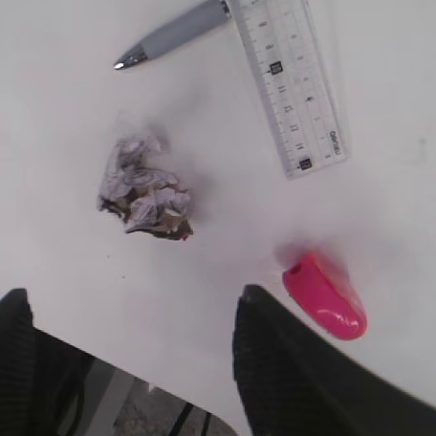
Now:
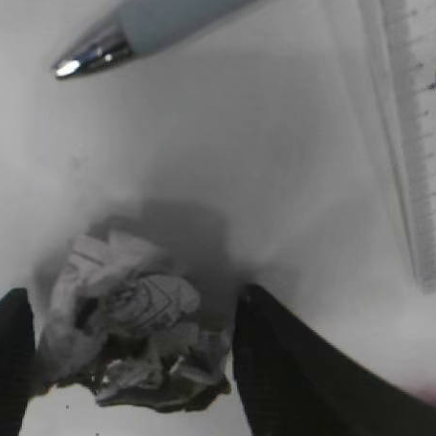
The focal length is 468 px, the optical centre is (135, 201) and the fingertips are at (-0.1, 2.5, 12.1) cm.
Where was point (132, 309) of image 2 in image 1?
[143, 178]
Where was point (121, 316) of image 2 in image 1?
[138, 180]
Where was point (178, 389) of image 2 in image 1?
[165, 222]
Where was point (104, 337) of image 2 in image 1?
[130, 188]
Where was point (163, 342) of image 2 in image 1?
[158, 196]
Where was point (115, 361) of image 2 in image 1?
[135, 200]
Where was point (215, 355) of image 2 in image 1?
[183, 205]
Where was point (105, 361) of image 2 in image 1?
[130, 202]
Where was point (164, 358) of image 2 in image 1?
[158, 205]
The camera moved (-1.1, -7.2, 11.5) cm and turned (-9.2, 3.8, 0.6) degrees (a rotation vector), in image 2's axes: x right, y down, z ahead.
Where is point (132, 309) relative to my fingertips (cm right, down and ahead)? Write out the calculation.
In image 1: (143, 178)
Lens distortion: small
With the camera's turn undone = (143, 178) rotated by (9.2, -3.8, -0.6) degrees = (111, 101)
Disparity in y = 101 - 309 = -208 px
Pixels from centre = 101 - 201 = -100 px
Depth = (focal length × move down - pixels from centre × move ahead) / disparity = (468 × (-7.2) - (-100) × 11.5) / (-208) = (-3369.6 - (-1150)) / (-208) = -2219.6 / (-208) = 10.7 cm
Right of the camera = (x - centre x) × depth / focal length = (132 - 135) × 10.7 / 468 = -0.1 cm
Down from the camera = (y - centre y) × depth / focal length = (309 - 201) × 10.7 / 468 = 2.5 cm
From the fingertips = (right, down, depth) - fingertips = (-0.1, 2.5, 10.7) - (-0.1, 2.5, 12.1) = (0.0, 0.0, -1.4) cm
Between the fingers? yes
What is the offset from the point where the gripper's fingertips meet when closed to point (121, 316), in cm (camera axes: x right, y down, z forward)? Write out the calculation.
In image 1: (138, 180)
Lens distortion: small
With the camera's turn undone = (138, 180) rotated by (9.2, -3.8, -0.6) degrees = (106, 103)
Disparity in y = 103 - 316 = -213 px
Pixels from centre = 103 - 201 = -98 px
Depth = (focal length × move down - pixels from centre × move ahead) / disparity = (468 × (-7.2) - (-98) × 11.5) / (-213) = (-3369.6 - (-1127)) / (-213) = -2242.6 / (-213) = 10.5 cm
Right of the camera = (x - centre x) × depth / focal length = (121 - 135) × 10.5 / 468 = -0.3 cm
Down from the camera = (y - centre y) × depth / focal length = (316 - 201) × 10.5 / 468 = 2.6 cm
From the fingertips = (right, down, depth) - fingertips = (-0.3, 2.6, 10.5) - (-0.1, 2.5, 12.1) = (-0.2, 0.1, -1.6) cm
Between the fingers? yes
